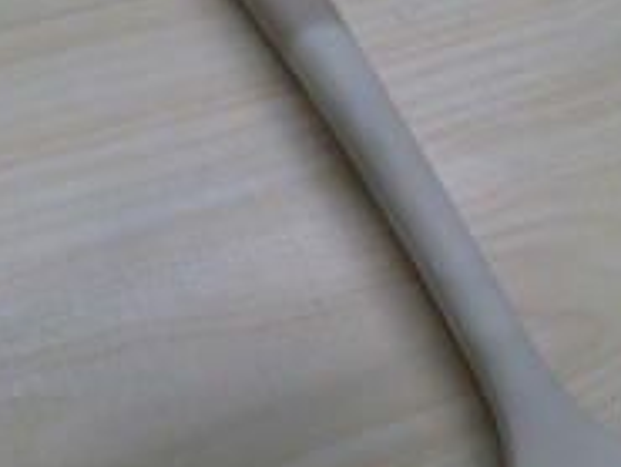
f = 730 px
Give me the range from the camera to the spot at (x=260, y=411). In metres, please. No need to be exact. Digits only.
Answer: 0.15
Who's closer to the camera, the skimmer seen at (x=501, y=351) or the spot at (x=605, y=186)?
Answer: skimmer seen at (x=501, y=351)
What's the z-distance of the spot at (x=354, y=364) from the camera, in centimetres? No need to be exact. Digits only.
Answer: 16
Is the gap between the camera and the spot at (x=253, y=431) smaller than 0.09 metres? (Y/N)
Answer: N
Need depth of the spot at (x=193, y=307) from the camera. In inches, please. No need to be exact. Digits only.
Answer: 6
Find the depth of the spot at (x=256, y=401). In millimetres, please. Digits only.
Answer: 150
